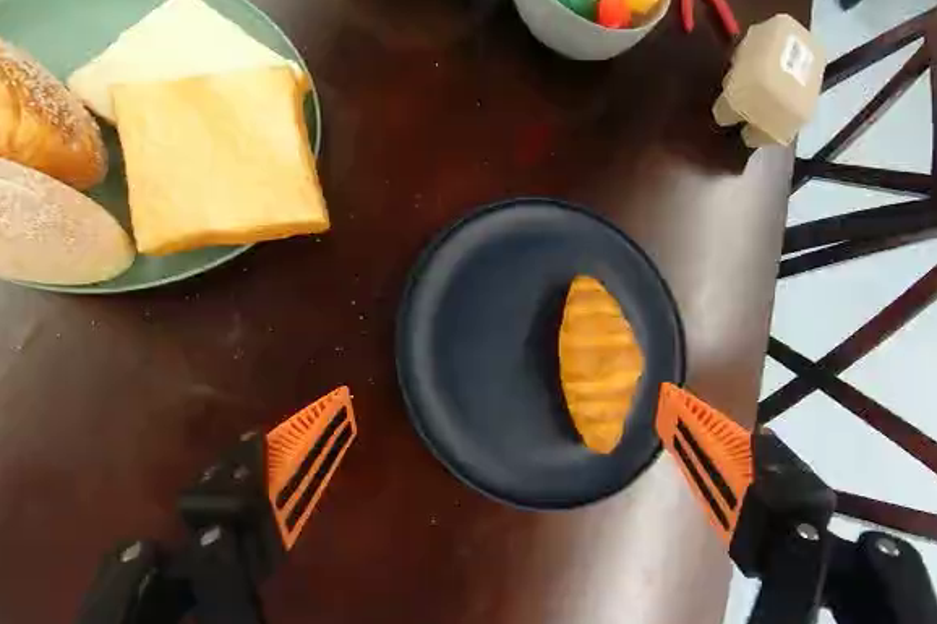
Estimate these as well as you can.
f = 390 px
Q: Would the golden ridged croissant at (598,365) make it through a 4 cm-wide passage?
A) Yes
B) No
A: B)
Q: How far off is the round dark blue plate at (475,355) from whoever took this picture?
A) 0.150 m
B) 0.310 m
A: B)
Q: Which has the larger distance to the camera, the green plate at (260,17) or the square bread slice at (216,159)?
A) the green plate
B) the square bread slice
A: A)
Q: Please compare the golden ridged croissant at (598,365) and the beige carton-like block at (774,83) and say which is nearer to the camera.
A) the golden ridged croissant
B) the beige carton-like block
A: A)
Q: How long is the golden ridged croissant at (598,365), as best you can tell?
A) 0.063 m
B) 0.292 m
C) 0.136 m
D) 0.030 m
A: C)
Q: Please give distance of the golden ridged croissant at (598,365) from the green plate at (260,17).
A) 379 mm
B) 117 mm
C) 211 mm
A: A)
